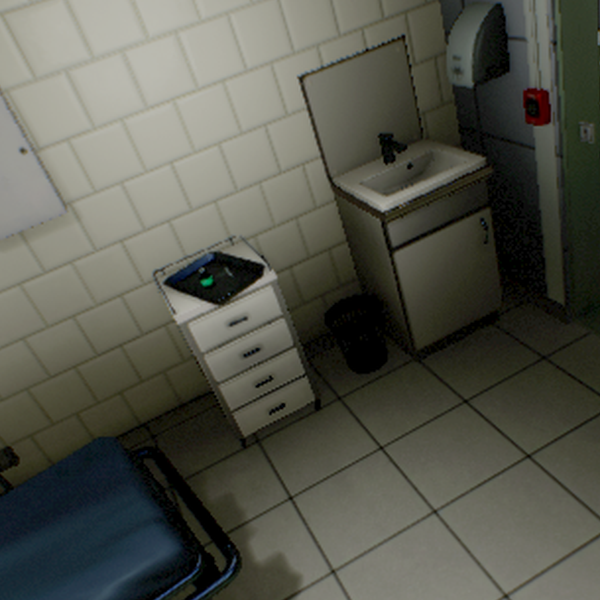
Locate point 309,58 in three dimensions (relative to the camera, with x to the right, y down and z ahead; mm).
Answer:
(70, -1148, 3245)

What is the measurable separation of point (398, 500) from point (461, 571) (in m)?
0.47

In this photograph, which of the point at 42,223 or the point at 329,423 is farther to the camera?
the point at 329,423

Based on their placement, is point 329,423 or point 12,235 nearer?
point 12,235

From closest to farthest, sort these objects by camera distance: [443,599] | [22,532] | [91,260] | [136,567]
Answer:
[136,567], [22,532], [443,599], [91,260]

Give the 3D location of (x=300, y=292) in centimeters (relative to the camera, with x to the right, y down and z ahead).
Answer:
(2, -2, 369)

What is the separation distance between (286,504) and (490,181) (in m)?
2.10

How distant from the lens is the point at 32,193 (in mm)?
2842

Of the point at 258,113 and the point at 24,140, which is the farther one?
the point at 258,113

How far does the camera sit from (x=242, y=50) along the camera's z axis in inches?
123

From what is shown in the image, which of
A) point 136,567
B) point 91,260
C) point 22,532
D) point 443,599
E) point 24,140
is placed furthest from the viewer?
point 91,260

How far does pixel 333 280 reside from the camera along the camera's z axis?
3.74 m

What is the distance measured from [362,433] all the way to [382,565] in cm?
81

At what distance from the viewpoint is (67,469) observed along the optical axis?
2.24m

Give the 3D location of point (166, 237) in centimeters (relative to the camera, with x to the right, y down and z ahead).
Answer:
(-65, -29, 330)

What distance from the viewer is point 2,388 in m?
3.29

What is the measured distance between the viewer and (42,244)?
312 cm

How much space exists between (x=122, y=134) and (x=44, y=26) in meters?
0.49

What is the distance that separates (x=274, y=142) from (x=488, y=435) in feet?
5.92

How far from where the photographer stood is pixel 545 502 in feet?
7.98

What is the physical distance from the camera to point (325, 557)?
8.38 feet

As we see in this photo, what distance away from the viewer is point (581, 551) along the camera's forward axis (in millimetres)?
2194

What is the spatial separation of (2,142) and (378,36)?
1.82 m
